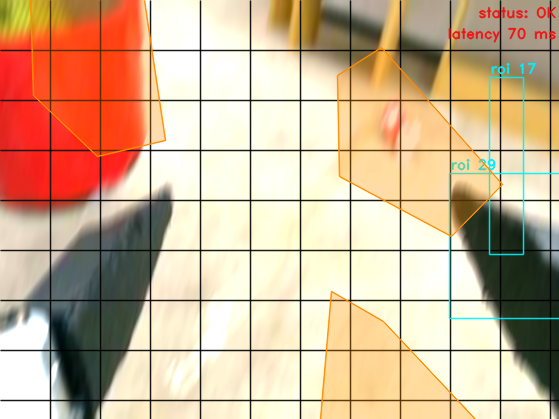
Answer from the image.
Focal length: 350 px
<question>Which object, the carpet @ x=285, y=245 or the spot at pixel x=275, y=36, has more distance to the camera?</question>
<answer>The spot at pixel x=275, y=36</answer>
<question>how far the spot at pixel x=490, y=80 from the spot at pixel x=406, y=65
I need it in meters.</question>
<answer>Around 0.393 m</answer>
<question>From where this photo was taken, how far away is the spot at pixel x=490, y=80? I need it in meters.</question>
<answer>Around 1.122 m</answer>
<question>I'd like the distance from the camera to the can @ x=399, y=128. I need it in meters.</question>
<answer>Around 0.864 m</answer>
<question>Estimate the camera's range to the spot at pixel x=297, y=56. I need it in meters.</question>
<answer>Around 1.247 m</answer>
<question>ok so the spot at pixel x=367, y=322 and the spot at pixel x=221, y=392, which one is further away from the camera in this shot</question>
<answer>The spot at pixel x=367, y=322</answer>
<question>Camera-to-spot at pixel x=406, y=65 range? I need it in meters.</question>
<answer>Around 1.454 m</answer>
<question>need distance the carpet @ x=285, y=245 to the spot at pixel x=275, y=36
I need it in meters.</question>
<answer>Around 1.014 m</answer>
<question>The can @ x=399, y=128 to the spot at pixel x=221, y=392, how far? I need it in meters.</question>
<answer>Around 0.683 m</answer>
